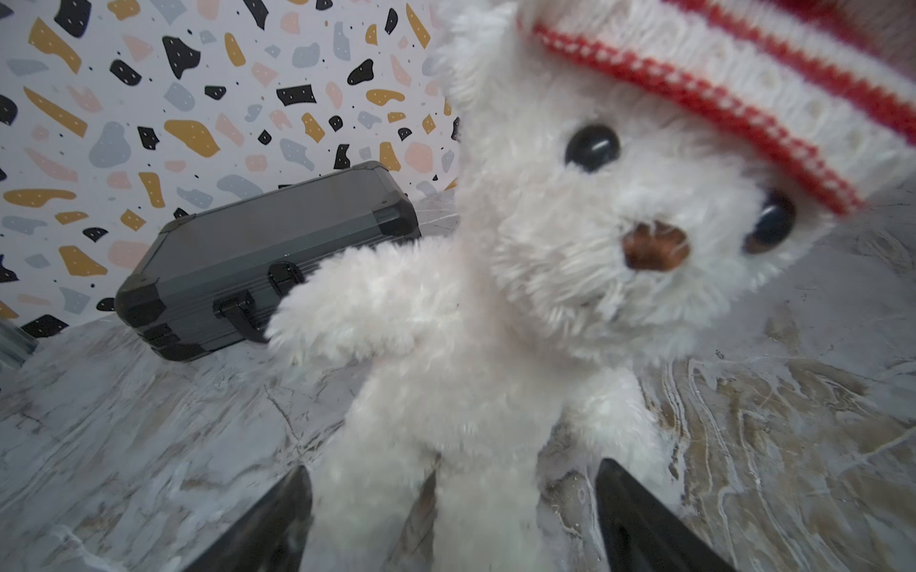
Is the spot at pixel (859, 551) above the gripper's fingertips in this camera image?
No
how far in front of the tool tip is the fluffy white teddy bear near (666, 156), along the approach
0.8 inches
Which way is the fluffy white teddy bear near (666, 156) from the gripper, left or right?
Right
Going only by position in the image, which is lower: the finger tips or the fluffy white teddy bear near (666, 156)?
The finger tips
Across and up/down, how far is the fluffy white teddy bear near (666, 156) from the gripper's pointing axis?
2.1 inches right; 3.2 inches up
